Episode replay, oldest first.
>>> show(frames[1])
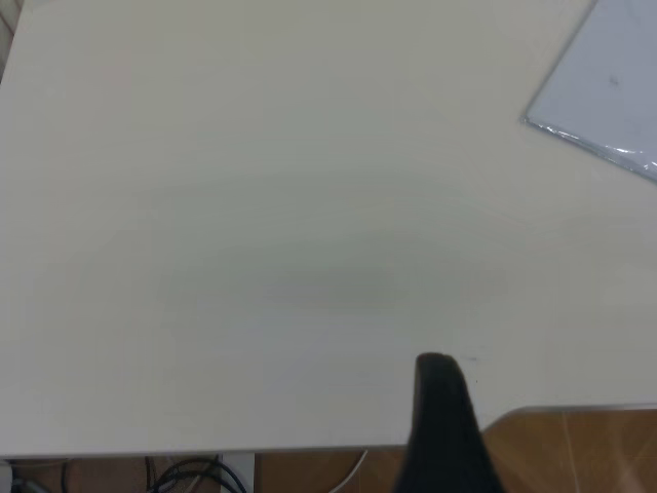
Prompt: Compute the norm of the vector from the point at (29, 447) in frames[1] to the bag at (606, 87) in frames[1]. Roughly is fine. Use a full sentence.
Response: The point at (29, 447) in frames[1] and the bag at (606, 87) in frames[1] sit about 559 millimetres from each other.

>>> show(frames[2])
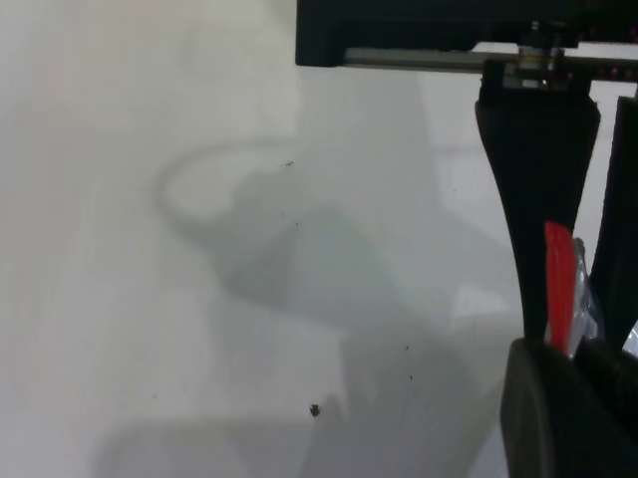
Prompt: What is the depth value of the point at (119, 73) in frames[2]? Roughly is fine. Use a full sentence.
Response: From where the picture was taken, the point at (119, 73) in frames[2] is about 294 millimetres away.

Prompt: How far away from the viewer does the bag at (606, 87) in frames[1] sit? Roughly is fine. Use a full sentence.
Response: Seen from the camera, the bag at (606, 87) in frames[1] lies at a depth of 578 millimetres.

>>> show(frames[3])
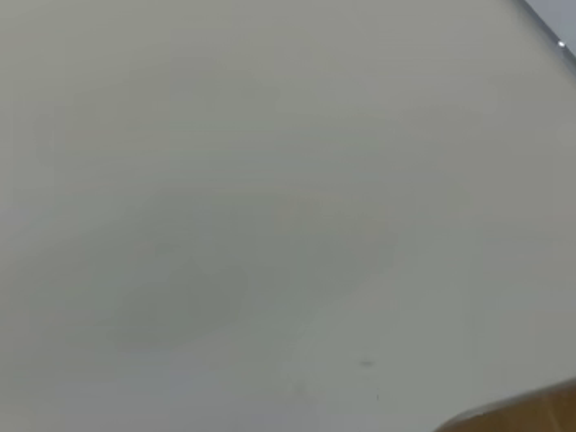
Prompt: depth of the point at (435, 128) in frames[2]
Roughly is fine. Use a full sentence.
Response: The point at (435, 128) in frames[2] sits 319 millimetres from the camera.

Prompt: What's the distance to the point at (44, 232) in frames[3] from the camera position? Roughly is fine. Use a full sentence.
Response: The range from the camera to the point at (44, 232) in frames[3] is 483 millimetres.

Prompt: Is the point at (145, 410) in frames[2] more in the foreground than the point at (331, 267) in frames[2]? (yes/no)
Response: yes

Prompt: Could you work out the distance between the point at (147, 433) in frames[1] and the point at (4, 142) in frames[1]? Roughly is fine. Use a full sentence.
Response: The distance separating the point at (147, 433) in frames[1] and the point at (4, 142) in frames[1] is roughly 295 millimetres.

